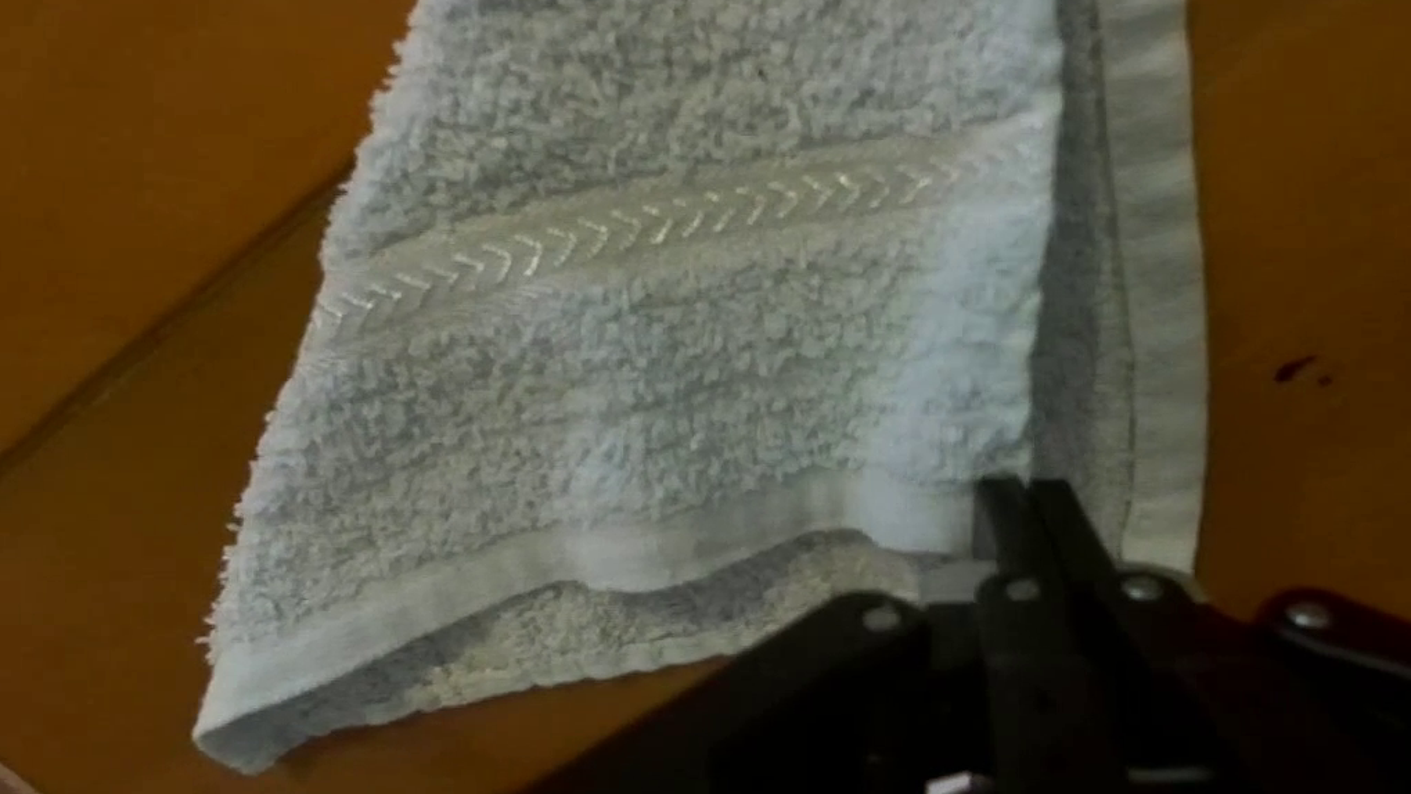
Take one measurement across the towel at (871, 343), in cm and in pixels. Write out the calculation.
Actual size: about 16.7 cm
Edges: (302, 343), (1199, 343)
Size in pixels = 1199 - 302 = 897 px
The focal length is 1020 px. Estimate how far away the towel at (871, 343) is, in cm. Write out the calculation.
Distance from the camera = focal length * actual size / size in pixels = 1020 * 16.7 / 897 = 19.0 cm
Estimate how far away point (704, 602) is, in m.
0.217
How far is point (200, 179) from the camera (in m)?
0.187
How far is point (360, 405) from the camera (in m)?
0.191
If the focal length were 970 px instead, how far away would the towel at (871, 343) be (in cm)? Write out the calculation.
Distance from the camera = focal length * actual size / size in pixels = 970 * 16.7 / 897 = 18.1 cm
